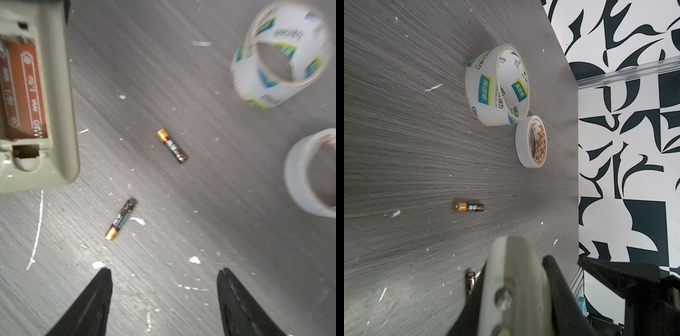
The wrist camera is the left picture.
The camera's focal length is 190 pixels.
Suppose you drive the end effector forward by 17 mm. Would you still come up short of the remote at [10, 96]? Answer yes or no.
Answer: Yes.
In which direction and by how much should the end effector translate sideways to align with the remote at [10, 96], in millimetres? A rough figure will do. Tell me briefly.
Answer: Approximately 76 mm left.
How far should the fingers shift up or down, in the wrist frame, to be in line with the remote at [10, 96], in millimetres? A rough figure will do. Answer in a sentence.
Answer: The remote at [10, 96] is 76 mm up.
